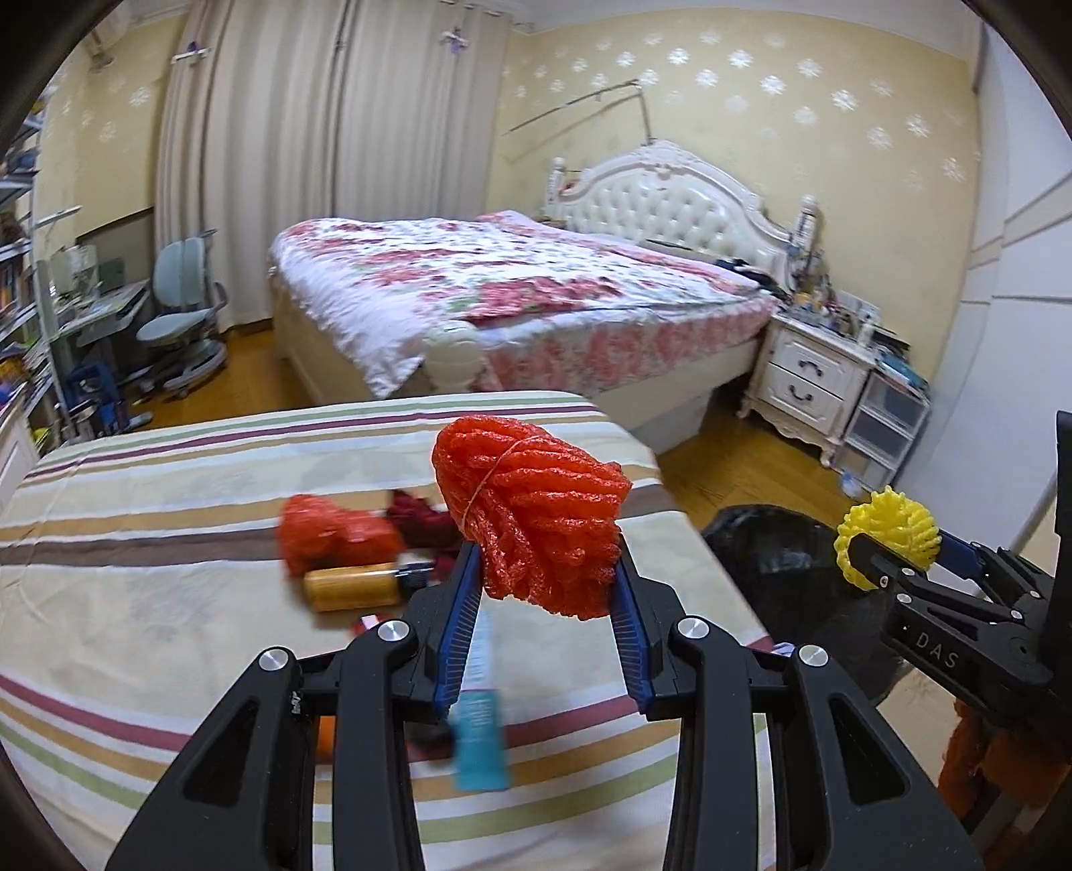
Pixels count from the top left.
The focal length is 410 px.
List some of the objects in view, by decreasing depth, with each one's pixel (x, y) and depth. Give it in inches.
- white nightstand: [807, 381], 60.4 in
- bed: [624, 307], 35.8 in
- black trash bin: [782, 561], 16.3 in
- dark red cloth: [421, 526], 9.4 in
- red plastic bag: [313, 532], 7.7 in
- orange cylindrical bottle: [369, 587], 7.6 in
- red plastic bag: [542, 512], 4.4 in

